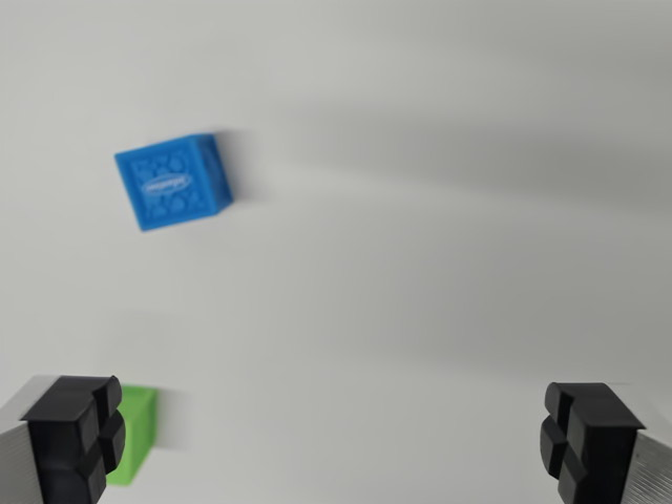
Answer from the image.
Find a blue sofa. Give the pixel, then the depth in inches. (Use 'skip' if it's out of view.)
skip
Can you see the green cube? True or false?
True
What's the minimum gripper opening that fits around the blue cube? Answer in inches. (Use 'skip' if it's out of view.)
Roughly 2.8 inches
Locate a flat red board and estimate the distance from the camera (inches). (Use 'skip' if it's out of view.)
skip
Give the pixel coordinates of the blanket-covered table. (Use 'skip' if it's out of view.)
skip
